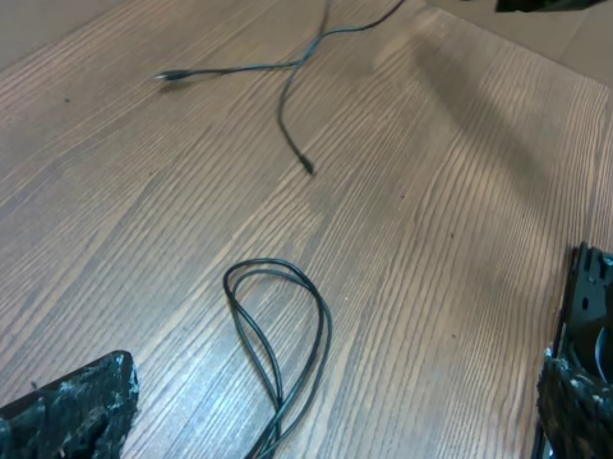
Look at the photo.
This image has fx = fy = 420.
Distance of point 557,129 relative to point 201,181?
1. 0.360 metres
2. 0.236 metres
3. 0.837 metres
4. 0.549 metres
4
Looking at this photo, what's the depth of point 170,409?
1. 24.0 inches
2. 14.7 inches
2
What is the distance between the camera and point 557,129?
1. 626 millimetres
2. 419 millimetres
1
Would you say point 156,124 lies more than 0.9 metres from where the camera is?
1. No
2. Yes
1
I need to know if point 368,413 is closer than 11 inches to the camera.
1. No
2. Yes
1
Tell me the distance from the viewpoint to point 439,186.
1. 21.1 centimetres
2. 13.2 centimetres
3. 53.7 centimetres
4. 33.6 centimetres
3
